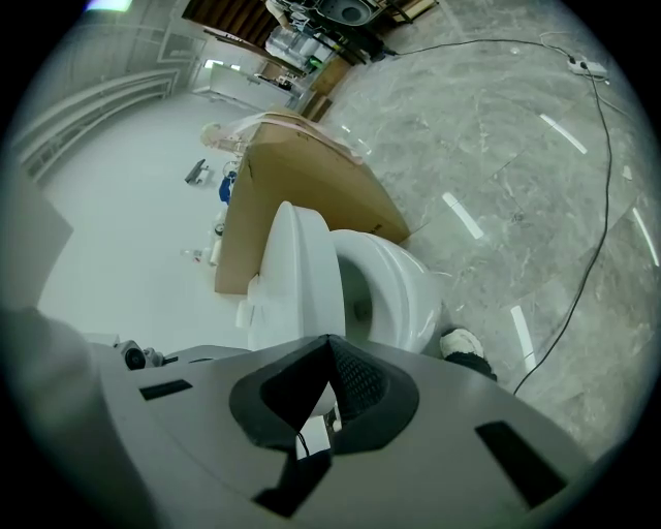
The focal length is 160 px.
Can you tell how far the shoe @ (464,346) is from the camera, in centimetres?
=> Approximately 37.2 centimetres
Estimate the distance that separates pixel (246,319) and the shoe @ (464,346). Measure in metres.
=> Approximately 0.790 metres
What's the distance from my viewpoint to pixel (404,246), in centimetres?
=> Approximately 66.2 centimetres
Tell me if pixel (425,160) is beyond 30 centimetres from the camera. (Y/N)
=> Y
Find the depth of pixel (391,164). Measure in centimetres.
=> Approximately 76.2 centimetres
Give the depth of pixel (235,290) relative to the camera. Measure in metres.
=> Approximately 0.760 metres
